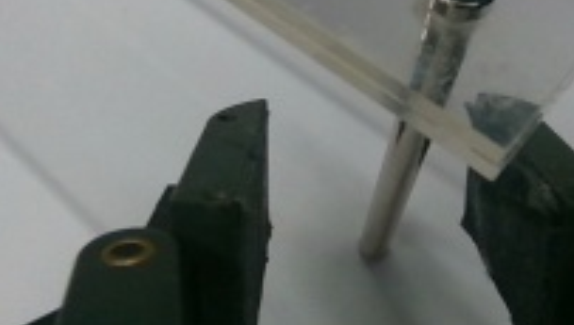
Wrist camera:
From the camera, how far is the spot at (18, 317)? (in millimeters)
Approximately 127 millimeters.
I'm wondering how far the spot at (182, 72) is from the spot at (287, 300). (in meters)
0.061 meters
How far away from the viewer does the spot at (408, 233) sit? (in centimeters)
Around 12.6 centimeters.
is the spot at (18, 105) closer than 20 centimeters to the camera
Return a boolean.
true
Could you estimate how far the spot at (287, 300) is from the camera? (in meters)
The camera is 0.123 meters from the spot at (287, 300).
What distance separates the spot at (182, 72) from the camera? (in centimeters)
The spot at (182, 72) sits about 14.8 centimeters away.
